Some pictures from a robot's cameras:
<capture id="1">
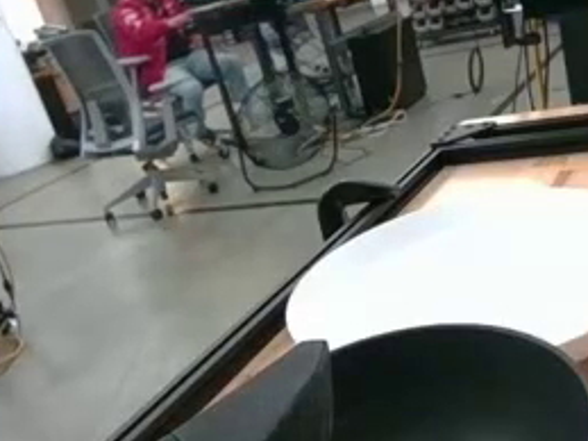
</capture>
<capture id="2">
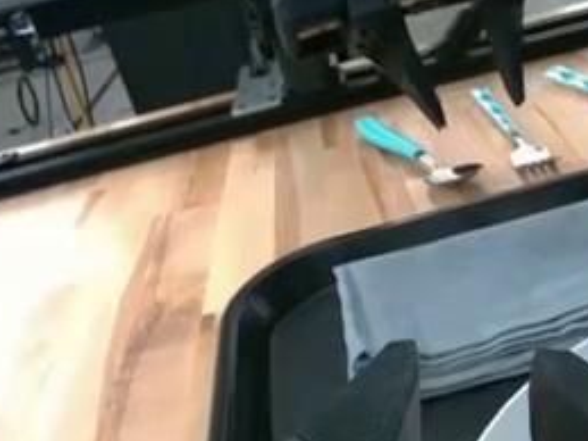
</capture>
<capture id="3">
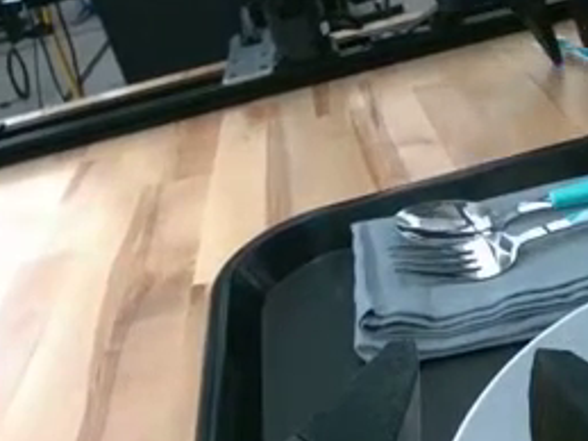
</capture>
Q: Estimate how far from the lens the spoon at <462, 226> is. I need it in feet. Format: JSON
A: {"answer_ft": 1.3}
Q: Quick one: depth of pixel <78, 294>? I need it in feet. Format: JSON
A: {"answer_ft": 1.6}
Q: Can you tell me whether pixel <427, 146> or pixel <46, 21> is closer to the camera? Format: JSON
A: {"answer": "pixel <427, 146>"}
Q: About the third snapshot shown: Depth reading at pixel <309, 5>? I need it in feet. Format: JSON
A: {"answer_ft": 2.2}
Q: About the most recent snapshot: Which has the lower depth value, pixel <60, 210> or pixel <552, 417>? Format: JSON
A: {"answer": "pixel <552, 417>"}
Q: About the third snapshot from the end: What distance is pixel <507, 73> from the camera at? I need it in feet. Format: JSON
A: {"answer_ft": 12.5}
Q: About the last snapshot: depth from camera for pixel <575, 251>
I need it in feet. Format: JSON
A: {"answer_ft": 1.1}
